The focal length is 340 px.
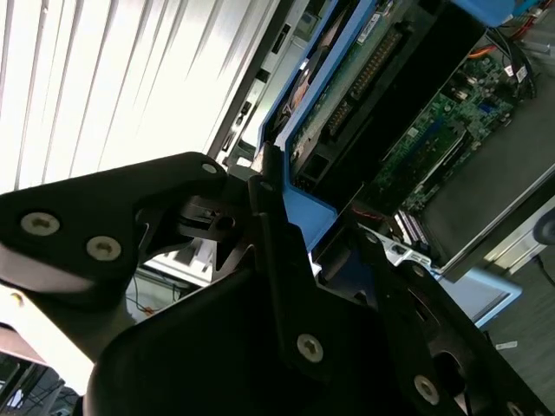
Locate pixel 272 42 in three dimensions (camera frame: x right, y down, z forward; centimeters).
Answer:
(-0.3, -14.7, 30.7)

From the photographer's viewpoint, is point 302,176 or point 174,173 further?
point 302,176

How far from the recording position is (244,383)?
0.06 meters

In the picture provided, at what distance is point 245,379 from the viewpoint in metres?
0.06

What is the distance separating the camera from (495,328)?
2.05 meters

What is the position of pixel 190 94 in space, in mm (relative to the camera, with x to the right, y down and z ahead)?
(-126, -163, 499)

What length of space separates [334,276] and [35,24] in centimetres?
54.5

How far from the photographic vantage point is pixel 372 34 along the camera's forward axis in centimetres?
11.3

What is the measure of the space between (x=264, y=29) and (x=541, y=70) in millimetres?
382

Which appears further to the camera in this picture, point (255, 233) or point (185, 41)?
point (185, 41)

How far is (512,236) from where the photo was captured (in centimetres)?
62.1

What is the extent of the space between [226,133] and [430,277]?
277 mm

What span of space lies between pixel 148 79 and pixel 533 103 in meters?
0.53

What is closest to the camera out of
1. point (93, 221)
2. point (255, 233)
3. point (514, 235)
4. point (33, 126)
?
point (93, 221)

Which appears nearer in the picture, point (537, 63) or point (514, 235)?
point (537, 63)

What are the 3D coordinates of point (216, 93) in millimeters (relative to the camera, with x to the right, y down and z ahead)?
(-87, -164, 497)

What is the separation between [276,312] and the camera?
6.9 centimetres

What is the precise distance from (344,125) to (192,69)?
1.387ft

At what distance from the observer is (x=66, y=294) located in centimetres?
6.4

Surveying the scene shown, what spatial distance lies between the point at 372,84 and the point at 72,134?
558 mm

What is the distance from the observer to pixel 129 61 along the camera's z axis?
47.7 cm

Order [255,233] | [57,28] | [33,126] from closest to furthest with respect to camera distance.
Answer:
[255,233] → [57,28] → [33,126]

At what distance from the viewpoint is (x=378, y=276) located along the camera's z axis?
10.1 centimetres
